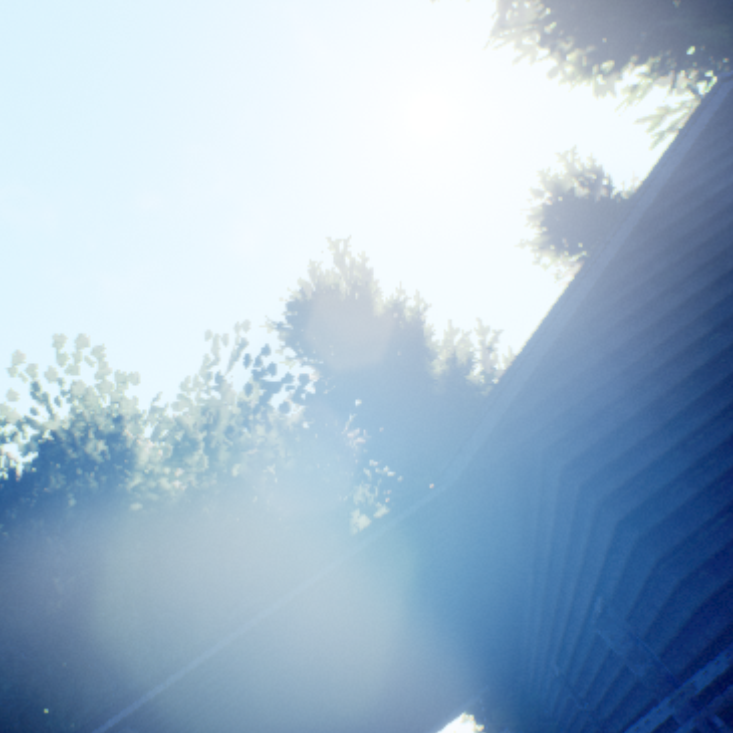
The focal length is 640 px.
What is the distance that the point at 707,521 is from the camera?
234 inches

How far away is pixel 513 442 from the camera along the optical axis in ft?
22.1

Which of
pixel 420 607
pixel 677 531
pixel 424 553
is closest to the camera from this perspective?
pixel 677 531

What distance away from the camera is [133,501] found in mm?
25344

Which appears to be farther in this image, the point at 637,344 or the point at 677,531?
the point at 637,344

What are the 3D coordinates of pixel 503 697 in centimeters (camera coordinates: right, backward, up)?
(370, -1762, -913)

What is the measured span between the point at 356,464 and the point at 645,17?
14.5m

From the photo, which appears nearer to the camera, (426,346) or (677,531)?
(677,531)

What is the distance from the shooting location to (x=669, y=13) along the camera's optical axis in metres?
15.0

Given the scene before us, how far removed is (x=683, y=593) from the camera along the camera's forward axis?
5.74 metres

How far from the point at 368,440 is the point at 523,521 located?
1482 cm

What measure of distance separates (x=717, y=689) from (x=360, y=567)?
359 cm

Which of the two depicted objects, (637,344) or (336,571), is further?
(637,344)

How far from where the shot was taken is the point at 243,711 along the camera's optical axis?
7.18 m

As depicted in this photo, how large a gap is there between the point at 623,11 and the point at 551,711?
15921 millimetres

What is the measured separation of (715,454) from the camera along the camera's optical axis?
631cm

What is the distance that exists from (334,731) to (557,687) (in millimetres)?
5339

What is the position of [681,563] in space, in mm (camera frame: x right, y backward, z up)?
(2754, -5777, -1744)

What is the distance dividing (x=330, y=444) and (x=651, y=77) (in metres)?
13.8

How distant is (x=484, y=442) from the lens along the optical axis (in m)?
6.28

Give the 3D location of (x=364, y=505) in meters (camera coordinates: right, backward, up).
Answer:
(-0.14, -26.46, -5.79)

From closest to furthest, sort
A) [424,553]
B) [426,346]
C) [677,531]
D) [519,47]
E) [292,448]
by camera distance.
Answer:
1. [677,531]
2. [424,553]
3. [519,47]
4. [292,448]
5. [426,346]

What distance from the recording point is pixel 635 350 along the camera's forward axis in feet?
23.4
